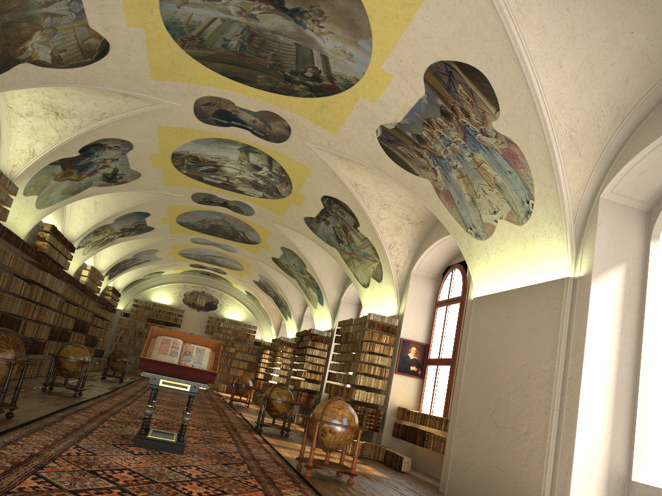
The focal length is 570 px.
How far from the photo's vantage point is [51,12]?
31.4 feet

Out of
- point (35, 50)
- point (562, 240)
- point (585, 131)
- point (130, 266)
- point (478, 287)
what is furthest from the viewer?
point (130, 266)

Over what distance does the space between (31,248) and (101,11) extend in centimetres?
920

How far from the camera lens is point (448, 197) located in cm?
1199

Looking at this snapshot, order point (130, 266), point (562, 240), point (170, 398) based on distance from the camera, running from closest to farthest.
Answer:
point (562, 240) → point (170, 398) → point (130, 266)

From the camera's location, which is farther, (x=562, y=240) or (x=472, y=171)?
(x=472, y=171)

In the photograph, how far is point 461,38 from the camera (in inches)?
337

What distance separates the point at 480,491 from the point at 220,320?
102ft

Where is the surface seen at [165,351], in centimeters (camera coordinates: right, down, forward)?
(-273, 152, 947)

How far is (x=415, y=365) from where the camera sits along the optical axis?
16.0m

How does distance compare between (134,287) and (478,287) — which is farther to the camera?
(134,287)

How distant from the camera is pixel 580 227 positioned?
9166mm

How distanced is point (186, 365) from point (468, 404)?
5.47 meters

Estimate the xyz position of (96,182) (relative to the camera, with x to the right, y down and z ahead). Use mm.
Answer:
(-7341, -2415, 17955)

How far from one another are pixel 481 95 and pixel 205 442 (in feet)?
27.4

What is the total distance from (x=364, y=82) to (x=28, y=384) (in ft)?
41.5

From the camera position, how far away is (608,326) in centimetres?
859

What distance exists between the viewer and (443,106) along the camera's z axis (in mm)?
10115

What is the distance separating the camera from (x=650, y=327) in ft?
28.5

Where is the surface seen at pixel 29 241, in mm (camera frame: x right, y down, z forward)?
(-9644, -584, 18329)

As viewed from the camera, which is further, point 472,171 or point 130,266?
point 130,266

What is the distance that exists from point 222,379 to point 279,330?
5.03m

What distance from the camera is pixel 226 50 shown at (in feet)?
36.7
